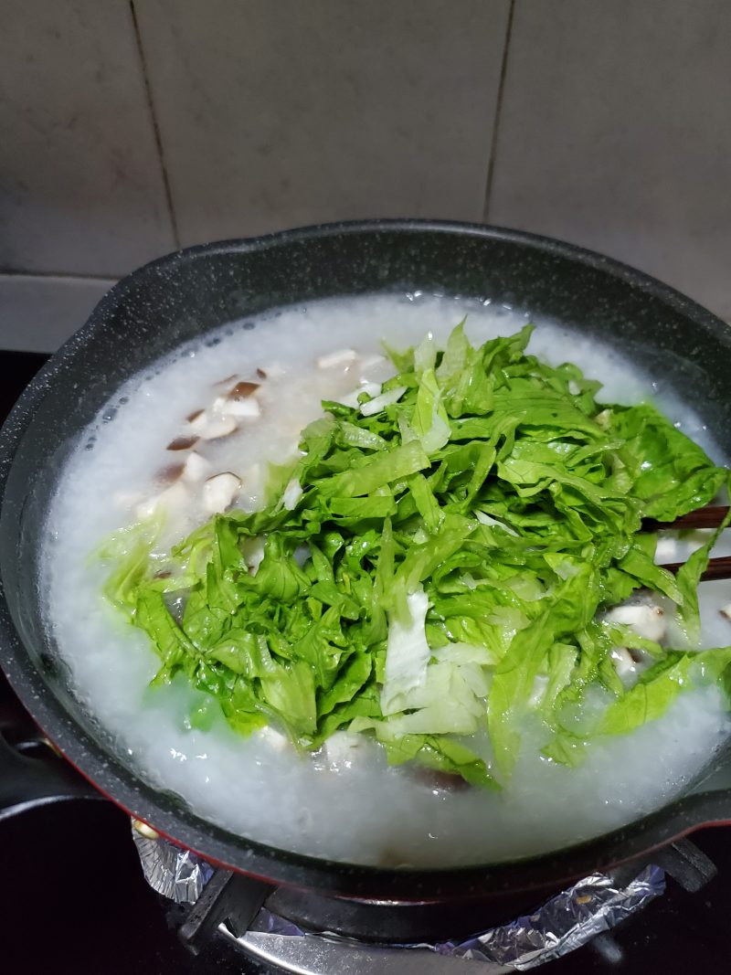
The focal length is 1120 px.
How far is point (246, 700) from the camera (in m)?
0.400
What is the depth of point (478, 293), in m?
0.547
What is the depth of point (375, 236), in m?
0.522
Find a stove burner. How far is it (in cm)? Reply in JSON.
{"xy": [407, 926], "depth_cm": 42.4}
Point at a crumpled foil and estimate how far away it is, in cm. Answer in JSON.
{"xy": [492, 945], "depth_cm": 43.0}
